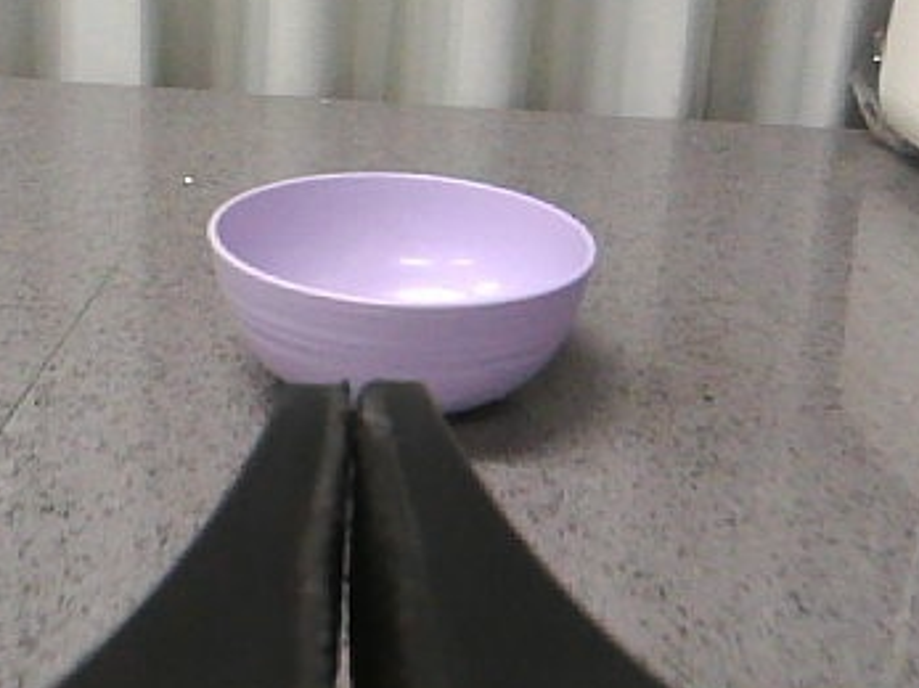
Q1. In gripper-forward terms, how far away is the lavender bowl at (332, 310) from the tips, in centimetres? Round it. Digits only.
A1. 25

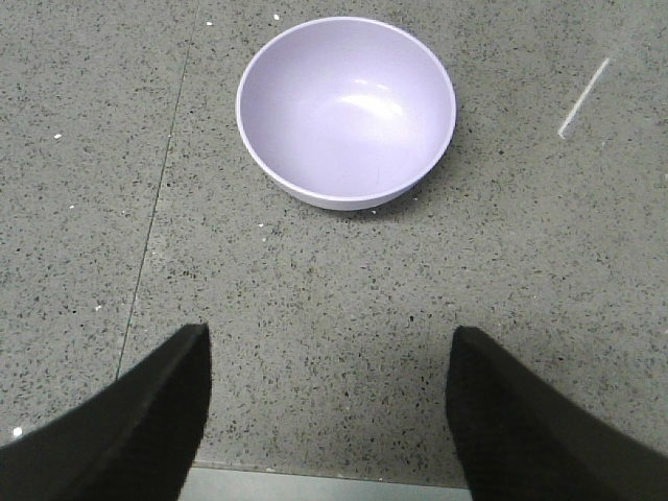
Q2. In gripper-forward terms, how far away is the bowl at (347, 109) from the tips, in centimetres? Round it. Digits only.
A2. 27

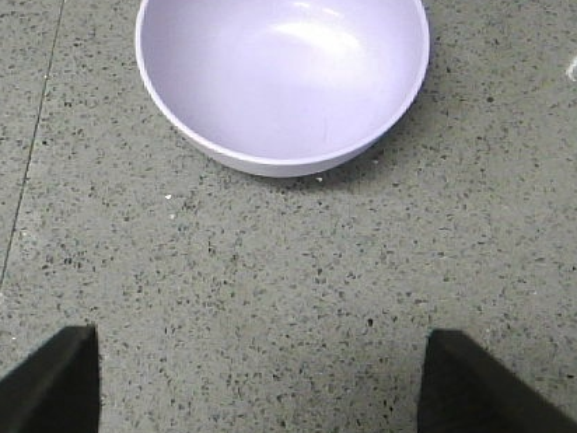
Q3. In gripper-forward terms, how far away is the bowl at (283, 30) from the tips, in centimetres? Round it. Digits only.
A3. 27

